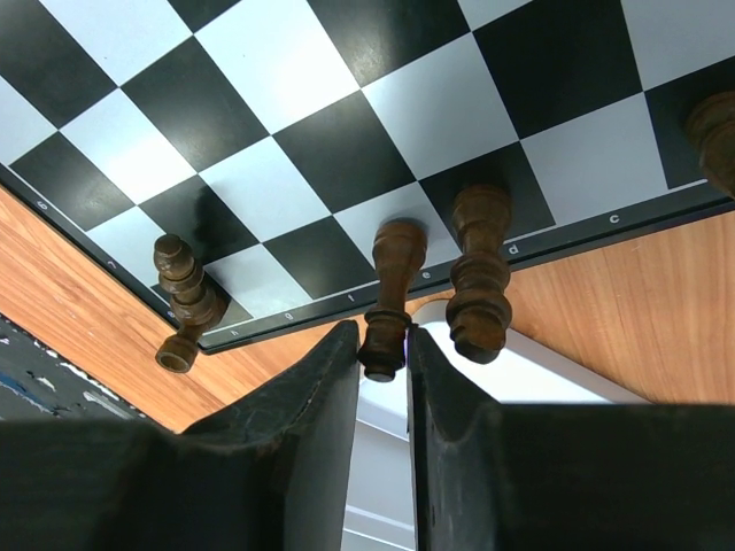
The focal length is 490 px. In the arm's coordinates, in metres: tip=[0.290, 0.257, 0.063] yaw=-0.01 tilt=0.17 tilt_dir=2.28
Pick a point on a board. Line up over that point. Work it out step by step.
Board: at (252, 125)
Spot straight below the gripper: (380, 332)
Offset right in the image ≈ -0.039 m
Offset up in the image ≈ 0.050 m
Image right, in the arm's axes = (cos(yaw), sin(yaw)) = (cos(-0.01), sin(-0.01)) = (1.000, -0.010)
Image up, in the arm's axes = (-sin(yaw), cos(yaw)) = (0.010, 1.000)
Move = offset right × image right + offset up × image up = -0.039 × (1.000, -0.010) + 0.050 × (0.010, 1.000) = (-0.038, 0.050) m
New position = tip + move = (0.290, 0.257) + (-0.038, 0.050) = (0.252, 0.307) m
Length of the move = √((-0.038)² + 0.050²) = 0.063 m
Already lined up (within 0.02 m)? 0.063 ≥ 0.02, so no
